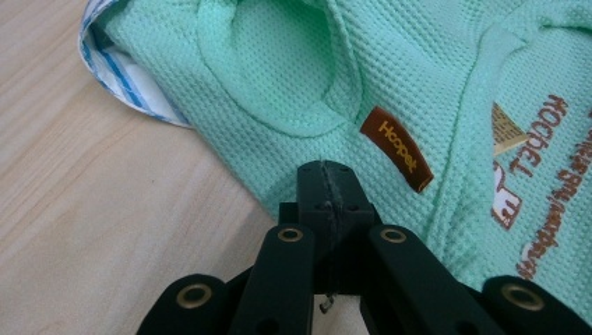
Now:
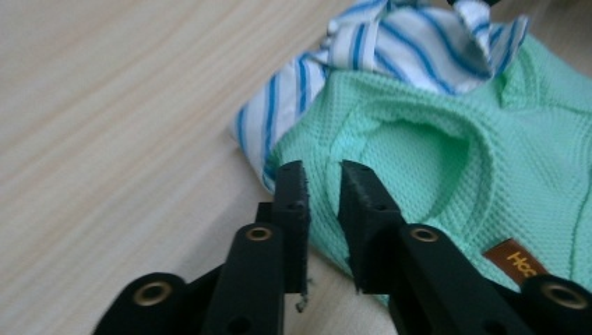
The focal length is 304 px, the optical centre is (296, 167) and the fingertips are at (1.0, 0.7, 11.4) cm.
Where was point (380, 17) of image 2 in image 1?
out of view
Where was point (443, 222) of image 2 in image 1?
[328, 103]
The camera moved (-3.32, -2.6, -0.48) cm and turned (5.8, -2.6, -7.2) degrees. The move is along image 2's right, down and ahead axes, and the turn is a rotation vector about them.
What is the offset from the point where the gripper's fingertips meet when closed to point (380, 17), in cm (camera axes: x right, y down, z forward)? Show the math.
Match in image 1: out of view, so can't triangulate
Depth ≈ 14.1 cm
Right of the camera = (x - centre x) · depth / focal length = (380 - 296) · 14.1 / 304 = 3.9 cm
Down from the camera = (y - centre y) · depth / focal length = (17 - 167) · 14.1 / 304 = -7.0 cm
From the fingertips = (right, down, depth) - fingertips = (3.9, -7.0, 14.1) - (1.0, 0.7, 11.4) = (2.9, -7.7, 2.7) cm
If I closed now, would that point be between the fingertips? no
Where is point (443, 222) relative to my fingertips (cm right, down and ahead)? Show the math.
Match in image 1: (328, 103)
Lens distortion: small
With the camera's turn undone = (328, 103) rotated by (-5.8, 2.6, 7.2) degrees = (347, 140)
Disparity in x = 347 - 443 = -96 px
Pixels from centre = 347 - 296 = 51 px
Depth = (focal length · move right - pixels from centre · move ahead) / disparity = (304 · (-3.32) - 51 · (-0.48)) / (-96) = (-1009.28 - (-24.48)) / (-96) = -984.8 / (-96) = 10.3 cm
Right of the camera = (x - centre x) · depth / focal length = (443 - 296) · 10.3 / 304 = 5.0 cm
Down from the camera = (y - centre y) · depth / focal length = (222 - 167) · 10.3 / 304 = 1.9 cm
From the fingertips = (right, down, depth) - fingertips = (5.0, 1.9, 10.3) - (1.0, 0.7, 11.4) = (4.0, 1.2, -1.1) cm
If I closed now, would that point be between the fingertips? maybe
